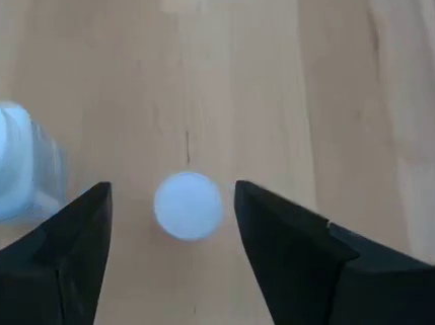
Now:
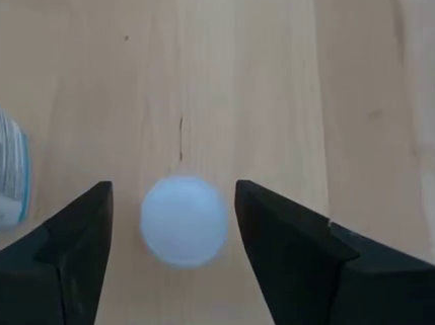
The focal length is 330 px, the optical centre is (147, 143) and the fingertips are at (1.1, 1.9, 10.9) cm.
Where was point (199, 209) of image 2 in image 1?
[200, 198]
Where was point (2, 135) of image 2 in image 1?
[46, 150]
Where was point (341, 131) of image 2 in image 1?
[325, 132]
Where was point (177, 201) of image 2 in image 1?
[184, 192]
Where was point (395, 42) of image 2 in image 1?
[371, 48]
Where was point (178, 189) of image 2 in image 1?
[185, 183]
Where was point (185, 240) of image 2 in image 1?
[190, 222]
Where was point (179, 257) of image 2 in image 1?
[185, 234]
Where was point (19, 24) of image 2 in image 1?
[51, 55]
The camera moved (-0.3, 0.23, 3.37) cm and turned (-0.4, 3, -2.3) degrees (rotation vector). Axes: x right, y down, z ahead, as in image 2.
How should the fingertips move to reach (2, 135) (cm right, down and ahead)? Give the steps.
Same point in image 1: (46, 150)
Lens distortion: small
Without the rotation = (46, 150) rotated by (0.4, -3, 2.3) degrees = (27, 143)
Disparity in x = 27 - 2 = 25 px
Pixels from centre = 27 - 147 = -120 px
Depth = (focal length · move right - pixels from centre · move ahead) / disparity = (330 · (-0.3) - (-120) · 3.37) / 25 = (-99 - (-404.4)) / 25 = 305.4 / 25 = 12.2 cm
Right of the camera = (x - centre x) · depth / focal length = (2 - 147) · 12.2 / 330 = -5.4 cm
Down from the camera = (y - centre y) · depth / focal length = (135 - 143) · 12.2 / 330 = -0.3 cm
Offset = (right, down, depth) - fingertips = (-5.4, -0.3, 12.2) - (1.1, 1.9, 10.9) = (-6.5, -2.2, 1.3) cm
Is that point where the fingertips would close? no
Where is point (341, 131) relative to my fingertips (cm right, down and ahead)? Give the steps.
Same point in image 1: (325, 132)
Lens distortion: small
Without the rotation = (325, 132) rotated by (0.4, -3, 2.3) degrees = (304, 137)
Disparity in x = 304 - 341 = -37 px
Pixels from centre = 304 - 147 = 157 px
Depth = (focal length · move right - pixels from centre · move ahead) / disparity = (330 · (-0.3) - 157 · 3.37) / (-37) = (-99 - 529.09) / (-37) = -628.09 / (-37) = 17.0 cm
Right of the camera = (x - centre x) · depth / focal length = (341 - 147) · 17.0 / 330 = 10.0 cm
Down from the camera = (y - centre y) · depth / focal length = (131 - 143) · 17.0 / 330 = -0.6 cm
Offset = (right, down, depth) - fingertips = (10.0, -0.6, 17.0) - (1.1, 1.9, 10.9) = (8.9, -2.5, 6.1) cm
Is that point where the fingertips would close? no
